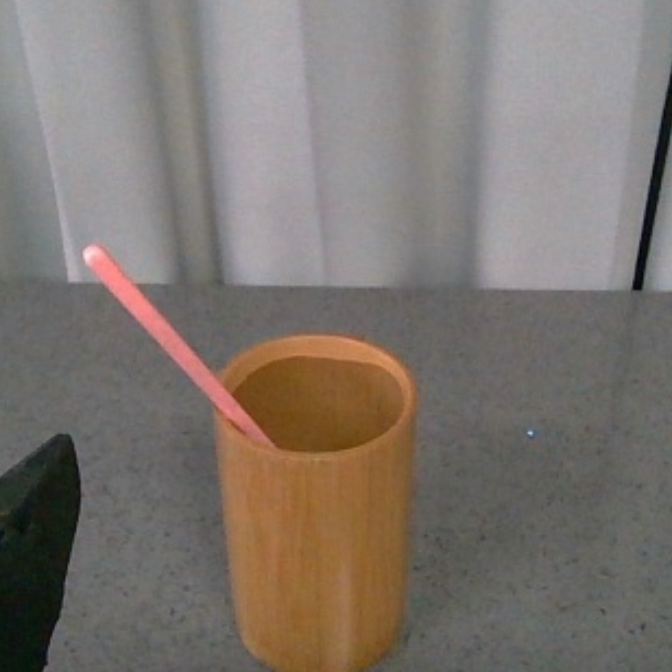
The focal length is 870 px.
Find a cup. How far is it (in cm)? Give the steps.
Position in the image: (315, 507)
Edges: (223, 508), (409, 508)
Span in the image = 409 - 223 = 186 px
Real span ≈ 7.3 cm
Distance = focal length * real span / span in the image = 870 * 7.3 / 186 = 34.1 cm
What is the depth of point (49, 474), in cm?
9.0
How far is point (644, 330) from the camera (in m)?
0.60
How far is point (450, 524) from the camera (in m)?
0.45
